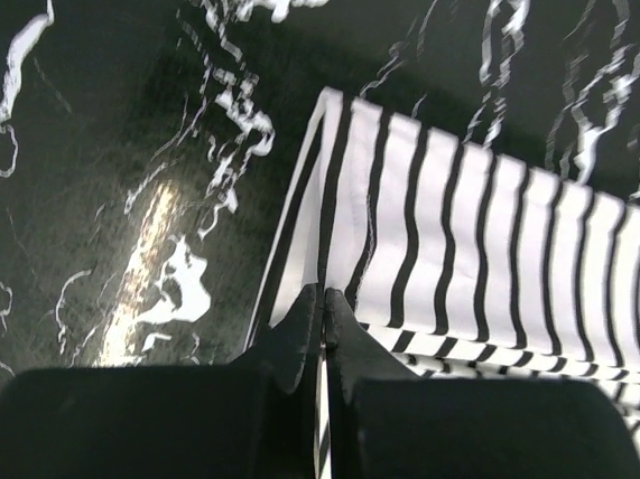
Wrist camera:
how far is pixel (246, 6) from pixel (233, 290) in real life 12 centimetres.
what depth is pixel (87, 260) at 19 centimetres.
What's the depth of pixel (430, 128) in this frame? 20 centimetres.
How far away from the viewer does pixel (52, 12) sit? 18 centimetres.
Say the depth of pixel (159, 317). 20 centimetres.
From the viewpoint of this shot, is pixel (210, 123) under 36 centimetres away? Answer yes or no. Yes.
